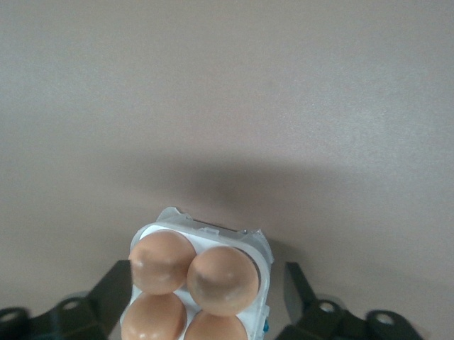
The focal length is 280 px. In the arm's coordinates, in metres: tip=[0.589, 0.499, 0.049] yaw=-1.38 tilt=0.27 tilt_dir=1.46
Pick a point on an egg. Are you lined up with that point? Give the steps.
Egg: pixel (221, 280)
Where the gripper would land: (210, 270)
Offset right in the picture ≈ 0.007 m
Offset up in the picture ≈ -0.005 m
Picture right, in the arm's axes = (cos(yaw), sin(yaw)) = (cos(-1.38), sin(-1.38)) = (0.190, -0.982)
Picture up, in the arm's axes = (-sin(yaw), cos(yaw)) = (0.982, 0.190)
Move = offset right × picture right + offset up × picture up = 0.007 × (0.190, -0.982) + (-0.005) × (0.982, 0.190) = (-0.004, -0.008) m
Target = tip + move = (0.589, 0.499) + (-0.004, -0.008) = (0.585, 0.491) m
Distance to move = √((-0.004)² + (-0.008)²) = 0.009 m
Lined up (within 0.02 m)? 0.009 < 0.02, so yes
